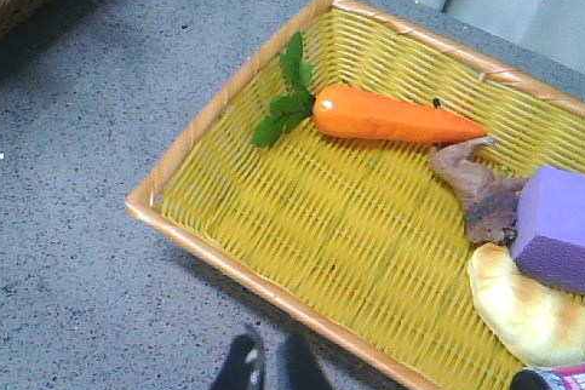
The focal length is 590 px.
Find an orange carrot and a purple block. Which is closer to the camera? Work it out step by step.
Orange carrot: pixel (348, 113), depth ≈ 46.2 cm
Purple block: pixel (571, 242), depth ≈ 38.8 cm
Comparison: 38.8 < 46.2
Answer: purple block
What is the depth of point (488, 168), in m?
0.455
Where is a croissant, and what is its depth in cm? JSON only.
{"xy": [542, 325], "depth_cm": 37.4}
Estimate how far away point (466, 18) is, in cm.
62.6
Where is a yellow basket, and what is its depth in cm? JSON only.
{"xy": [342, 230], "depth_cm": 44.3}
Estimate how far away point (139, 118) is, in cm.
49.0
